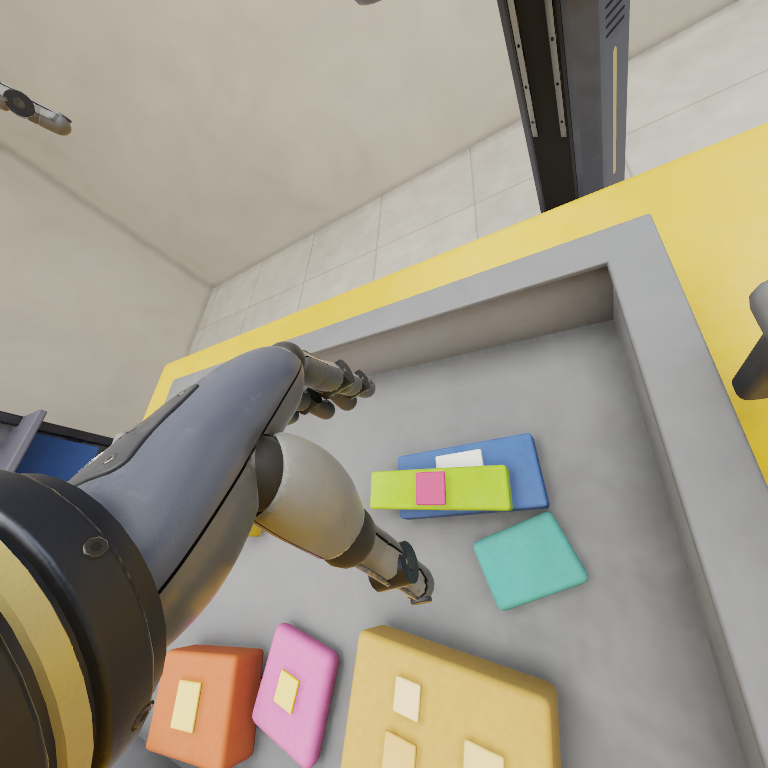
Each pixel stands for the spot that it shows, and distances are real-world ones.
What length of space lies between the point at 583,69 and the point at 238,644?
0.899 metres

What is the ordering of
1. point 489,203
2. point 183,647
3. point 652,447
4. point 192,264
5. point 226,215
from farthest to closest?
point 192,264
point 226,215
point 489,203
point 183,647
point 652,447

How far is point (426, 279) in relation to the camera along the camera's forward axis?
460 millimetres

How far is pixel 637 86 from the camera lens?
1312 mm

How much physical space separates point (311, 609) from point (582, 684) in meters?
0.239

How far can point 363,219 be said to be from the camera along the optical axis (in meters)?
2.009

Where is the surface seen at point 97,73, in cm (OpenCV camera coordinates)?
(-135.4, -146.8, 155.1)

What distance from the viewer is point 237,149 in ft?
5.962

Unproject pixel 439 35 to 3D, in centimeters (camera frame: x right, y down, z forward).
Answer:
(23.0, -144.6, 136.0)

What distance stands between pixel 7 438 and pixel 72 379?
108.5 cm

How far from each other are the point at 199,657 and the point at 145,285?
2.776 m

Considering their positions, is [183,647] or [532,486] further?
[183,647]

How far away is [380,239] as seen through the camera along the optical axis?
5.992 ft

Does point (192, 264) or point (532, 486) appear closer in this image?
point (532, 486)

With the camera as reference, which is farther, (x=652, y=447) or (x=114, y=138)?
(x=114, y=138)

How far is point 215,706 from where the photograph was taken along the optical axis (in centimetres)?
30.5

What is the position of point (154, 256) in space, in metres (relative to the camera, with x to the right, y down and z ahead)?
(-1.747, -0.971, 2.497)

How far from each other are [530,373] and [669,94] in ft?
5.486

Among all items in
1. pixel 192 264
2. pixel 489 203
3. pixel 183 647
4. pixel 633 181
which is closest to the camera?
pixel 633 181

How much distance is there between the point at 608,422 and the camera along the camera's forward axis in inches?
10.39

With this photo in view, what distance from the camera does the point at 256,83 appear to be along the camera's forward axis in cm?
154.5

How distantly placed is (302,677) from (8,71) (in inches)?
108.94

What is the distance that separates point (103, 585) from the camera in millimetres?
51
